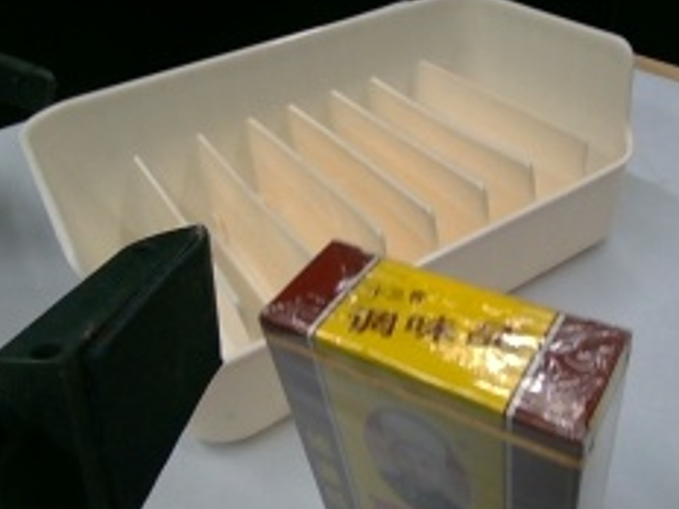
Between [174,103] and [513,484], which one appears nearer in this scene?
[513,484]

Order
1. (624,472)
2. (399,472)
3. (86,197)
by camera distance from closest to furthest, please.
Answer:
(399,472) < (624,472) < (86,197)

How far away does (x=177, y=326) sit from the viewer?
0.284 feet

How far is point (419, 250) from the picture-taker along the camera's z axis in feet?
0.810

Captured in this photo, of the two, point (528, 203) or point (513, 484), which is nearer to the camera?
point (513, 484)

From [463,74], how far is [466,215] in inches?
5.07

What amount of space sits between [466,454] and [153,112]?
23.8 cm

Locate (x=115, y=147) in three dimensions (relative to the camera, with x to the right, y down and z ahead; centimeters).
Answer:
(-9.8, -4.8, 29.4)

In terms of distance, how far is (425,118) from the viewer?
29.8 centimetres

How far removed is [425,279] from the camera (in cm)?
11.4

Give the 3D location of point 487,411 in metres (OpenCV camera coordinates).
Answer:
(0.022, 0.023, 0.092)

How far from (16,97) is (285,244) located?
0.561 ft

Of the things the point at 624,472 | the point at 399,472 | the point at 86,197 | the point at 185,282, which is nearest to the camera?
the point at 185,282

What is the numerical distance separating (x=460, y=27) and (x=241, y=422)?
0.236 metres

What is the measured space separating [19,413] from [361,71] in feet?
0.937

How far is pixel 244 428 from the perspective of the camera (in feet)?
0.765

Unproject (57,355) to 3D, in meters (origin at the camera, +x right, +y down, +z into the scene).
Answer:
(-0.029, 0.010, 0.070)

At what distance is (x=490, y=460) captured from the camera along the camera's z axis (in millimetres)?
100

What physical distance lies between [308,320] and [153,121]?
0.213 metres

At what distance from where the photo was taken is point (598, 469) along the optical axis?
103mm

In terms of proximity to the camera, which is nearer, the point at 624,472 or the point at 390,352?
the point at 390,352

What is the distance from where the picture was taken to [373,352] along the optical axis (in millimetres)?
103

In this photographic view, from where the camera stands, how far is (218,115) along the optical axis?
0.308m
